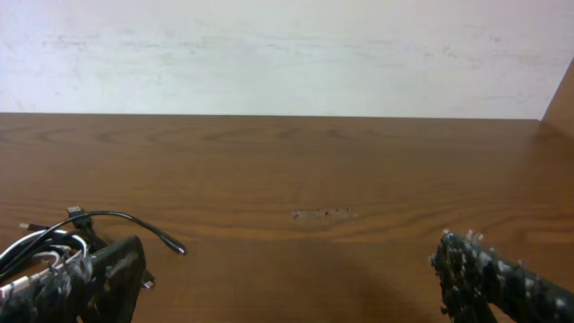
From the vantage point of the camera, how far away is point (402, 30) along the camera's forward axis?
51.9 cm

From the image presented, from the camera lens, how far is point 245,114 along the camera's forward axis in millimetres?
606

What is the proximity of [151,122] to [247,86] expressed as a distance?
203 millimetres

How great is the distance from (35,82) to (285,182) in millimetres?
557

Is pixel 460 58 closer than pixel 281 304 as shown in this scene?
No

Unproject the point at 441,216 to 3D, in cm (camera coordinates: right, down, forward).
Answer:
(19.5, 7.0, 35.8)

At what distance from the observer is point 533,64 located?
55.0 cm

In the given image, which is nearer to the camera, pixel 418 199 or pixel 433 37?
pixel 418 199

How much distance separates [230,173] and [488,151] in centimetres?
44.0

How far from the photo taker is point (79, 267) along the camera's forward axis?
0.071 metres

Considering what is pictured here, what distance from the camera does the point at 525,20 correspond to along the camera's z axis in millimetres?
511

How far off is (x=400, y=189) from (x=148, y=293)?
0.328m

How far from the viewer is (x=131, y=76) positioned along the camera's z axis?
56.6 cm

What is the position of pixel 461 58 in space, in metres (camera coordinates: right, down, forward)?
(0.334, -0.192, 0.545)

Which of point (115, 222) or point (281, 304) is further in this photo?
point (115, 222)

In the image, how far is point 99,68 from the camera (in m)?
0.559

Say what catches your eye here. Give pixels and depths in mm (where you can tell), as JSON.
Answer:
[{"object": "white wall", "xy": [287, 54], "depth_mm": 541}, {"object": "cables", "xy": [63, 235]}]

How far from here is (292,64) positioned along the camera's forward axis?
55.0cm
